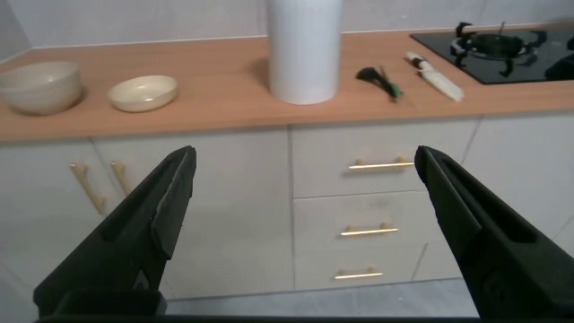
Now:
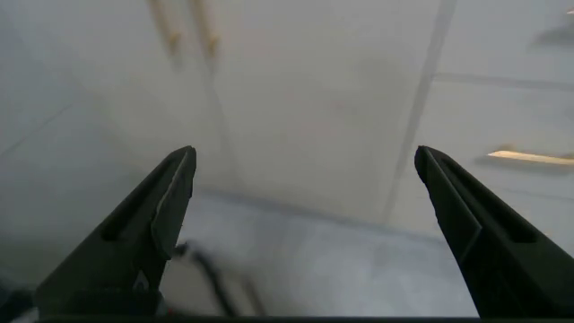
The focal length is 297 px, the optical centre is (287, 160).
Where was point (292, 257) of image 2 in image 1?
out of view
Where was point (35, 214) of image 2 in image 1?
out of view
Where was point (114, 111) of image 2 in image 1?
[30, 258]
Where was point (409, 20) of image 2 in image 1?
[271, 174]
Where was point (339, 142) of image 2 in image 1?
[246, 244]
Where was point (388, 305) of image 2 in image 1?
out of view
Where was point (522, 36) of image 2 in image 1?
[333, 176]
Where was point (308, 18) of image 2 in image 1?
[207, 179]
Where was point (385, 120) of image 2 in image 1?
[273, 226]
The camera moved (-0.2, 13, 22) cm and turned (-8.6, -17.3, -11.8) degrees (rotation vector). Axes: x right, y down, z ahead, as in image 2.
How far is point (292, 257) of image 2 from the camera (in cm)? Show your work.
Same point in image 1: out of view, so can't triangulate
Estimated depth ≈ 80.9 cm
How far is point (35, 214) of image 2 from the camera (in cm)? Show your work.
Same point in image 1: out of view, so can't triangulate
Estimated depth ≈ 72.7 cm
